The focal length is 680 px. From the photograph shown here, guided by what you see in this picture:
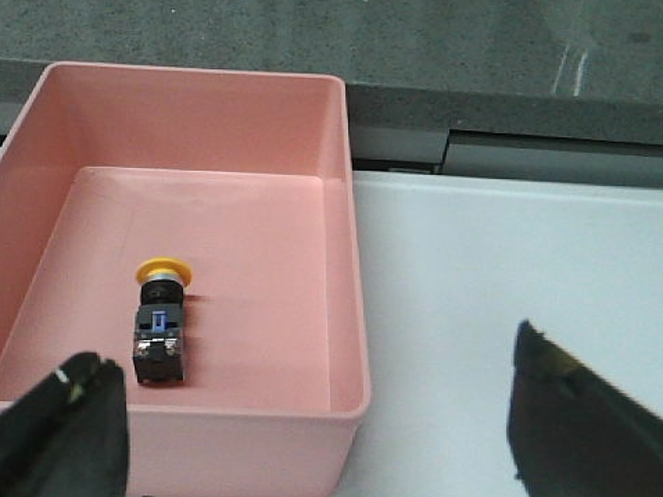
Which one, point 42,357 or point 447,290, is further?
point 447,290

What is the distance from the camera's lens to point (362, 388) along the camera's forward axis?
0.339 metres

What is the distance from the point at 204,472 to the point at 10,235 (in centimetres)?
21.7

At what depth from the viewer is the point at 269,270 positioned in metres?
0.524

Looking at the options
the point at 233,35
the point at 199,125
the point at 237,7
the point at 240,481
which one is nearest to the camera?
the point at 240,481

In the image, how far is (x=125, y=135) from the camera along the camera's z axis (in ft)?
1.871

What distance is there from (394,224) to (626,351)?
19.6 centimetres

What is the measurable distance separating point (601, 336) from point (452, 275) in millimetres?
112

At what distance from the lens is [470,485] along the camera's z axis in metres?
0.416

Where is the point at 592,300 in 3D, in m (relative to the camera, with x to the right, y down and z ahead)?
(0.197, 0.039, 0.534)

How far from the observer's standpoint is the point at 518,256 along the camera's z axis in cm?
56.2

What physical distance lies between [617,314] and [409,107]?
0.750ft

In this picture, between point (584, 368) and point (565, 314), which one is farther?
point (565, 314)

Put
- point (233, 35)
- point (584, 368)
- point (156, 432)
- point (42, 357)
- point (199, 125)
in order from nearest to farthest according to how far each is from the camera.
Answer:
1. point (584, 368)
2. point (156, 432)
3. point (42, 357)
4. point (199, 125)
5. point (233, 35)

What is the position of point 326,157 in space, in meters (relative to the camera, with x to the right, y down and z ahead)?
(-0.004, -0.077, 0.572)

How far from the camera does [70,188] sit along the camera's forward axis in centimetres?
56.7

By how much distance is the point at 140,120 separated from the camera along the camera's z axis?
0.561 meters

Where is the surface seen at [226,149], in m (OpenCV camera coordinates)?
(-0.091, -0.086, 0.584)

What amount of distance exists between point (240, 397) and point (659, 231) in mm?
386

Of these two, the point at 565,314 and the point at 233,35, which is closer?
the point at 565,314

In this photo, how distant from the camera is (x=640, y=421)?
0.288ft

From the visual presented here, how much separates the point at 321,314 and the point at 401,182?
176mm

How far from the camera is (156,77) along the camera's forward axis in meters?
0.534
